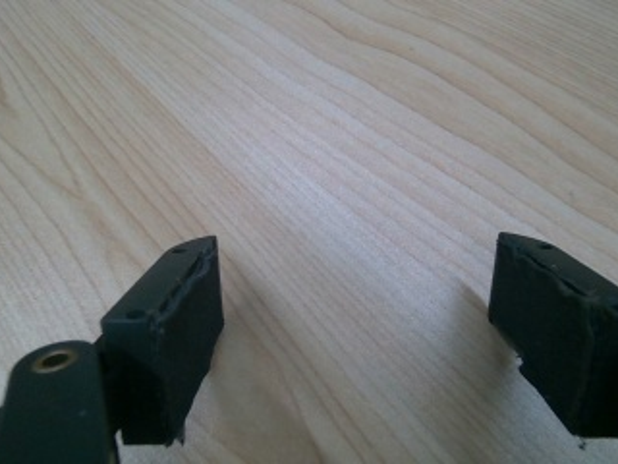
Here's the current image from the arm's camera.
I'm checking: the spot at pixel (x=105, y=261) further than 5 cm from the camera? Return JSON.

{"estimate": true}

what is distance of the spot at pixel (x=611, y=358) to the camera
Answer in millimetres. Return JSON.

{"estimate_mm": 59}

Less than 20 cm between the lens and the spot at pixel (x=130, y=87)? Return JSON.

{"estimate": true}

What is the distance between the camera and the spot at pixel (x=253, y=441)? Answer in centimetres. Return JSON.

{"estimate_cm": 9.3}

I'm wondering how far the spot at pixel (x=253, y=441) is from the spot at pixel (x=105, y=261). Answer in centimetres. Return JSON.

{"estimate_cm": 6.1}

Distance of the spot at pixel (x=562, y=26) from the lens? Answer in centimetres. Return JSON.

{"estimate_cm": 15.6}

